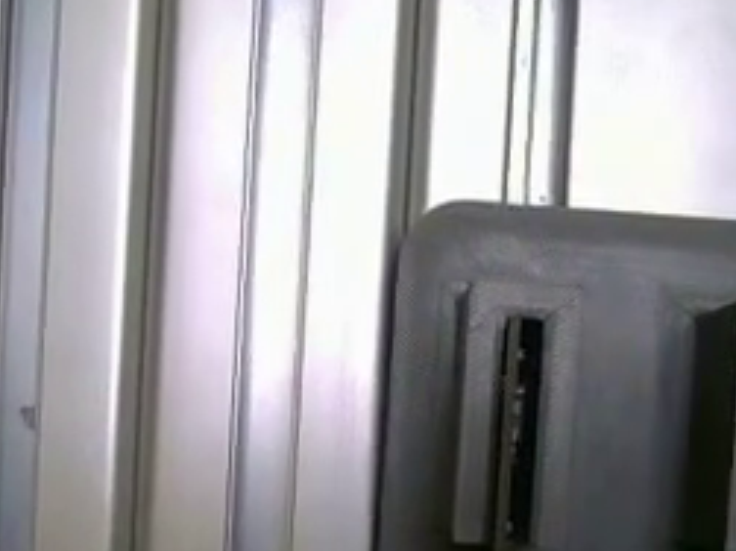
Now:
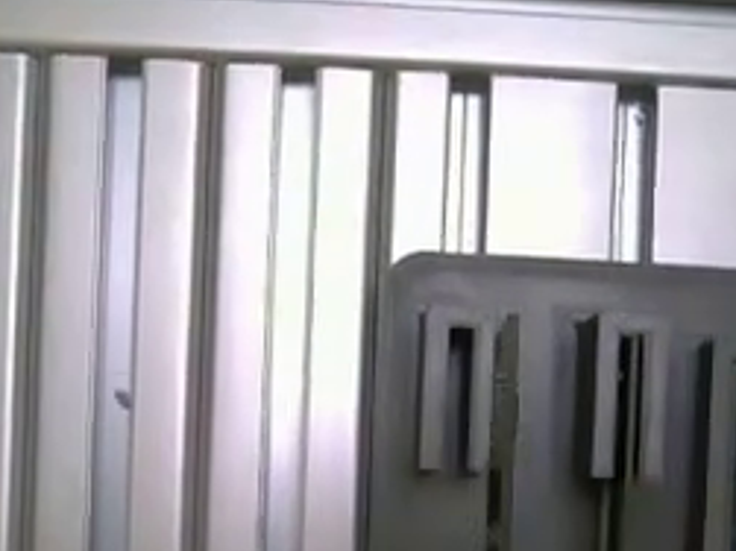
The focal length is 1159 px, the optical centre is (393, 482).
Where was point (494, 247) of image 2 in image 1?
[579, 198]
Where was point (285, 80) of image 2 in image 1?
out of view
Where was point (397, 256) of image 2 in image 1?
[430, 206]
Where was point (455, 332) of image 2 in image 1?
[519, 325]
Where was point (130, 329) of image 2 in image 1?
[38, 307]
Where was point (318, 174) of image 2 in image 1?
[318, 83]
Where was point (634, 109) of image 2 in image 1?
out of view
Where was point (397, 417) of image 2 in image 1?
[426, 449]
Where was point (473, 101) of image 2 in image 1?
out of view
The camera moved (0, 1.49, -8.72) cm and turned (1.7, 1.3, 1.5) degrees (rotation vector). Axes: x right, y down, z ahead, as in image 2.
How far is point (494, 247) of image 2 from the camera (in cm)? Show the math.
Same point in image 1: (579, 198)
Lens distortion: small
With the camera's turn undone = (579, 198) rotated by (-1.7, -1.3, -1.5) degrees = (544, 231)
Disparity in x = 544 - 494 = 50 px
Pixels from centre = 544 - 393 = 151 px
Depth = (focal length × move right - pixels from centre × move ahead) / disparity = (1159 × 0 - 151 × (-8.72)) / 50 = (0 - (-1316.72)) / 50 = 1316.72 / 50 = 26.3 cm
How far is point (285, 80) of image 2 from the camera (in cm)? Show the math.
Same point in image 1: out of view, so can't triangulate
Depth by eye ≈ 27.3 cm
